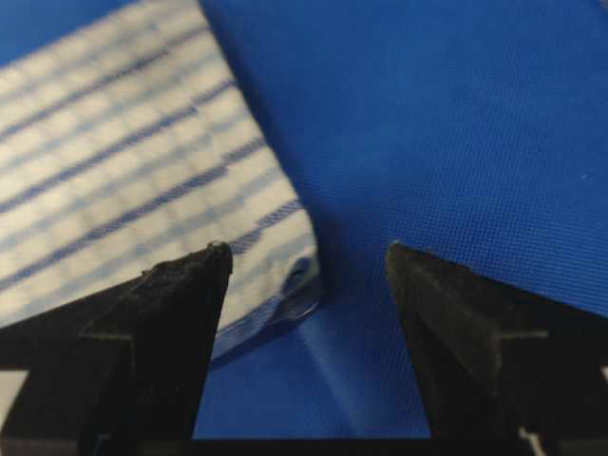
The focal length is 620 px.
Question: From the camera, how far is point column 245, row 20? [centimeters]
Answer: Roughly 24.3 centimeters.

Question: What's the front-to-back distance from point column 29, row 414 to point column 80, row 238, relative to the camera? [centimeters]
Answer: Roughly 13.3 centimeters.

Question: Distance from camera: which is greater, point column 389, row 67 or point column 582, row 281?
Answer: Point column 389, row 67.

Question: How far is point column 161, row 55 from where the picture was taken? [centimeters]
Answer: Roughly 22.9 centimeters.

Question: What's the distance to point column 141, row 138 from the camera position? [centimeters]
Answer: Roughly 21.7 centimeters.

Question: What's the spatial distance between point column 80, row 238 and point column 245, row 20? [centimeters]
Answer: Roughly 10.7 centimeters.

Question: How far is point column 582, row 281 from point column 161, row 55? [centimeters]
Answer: Roughly 16.7 centimeters.

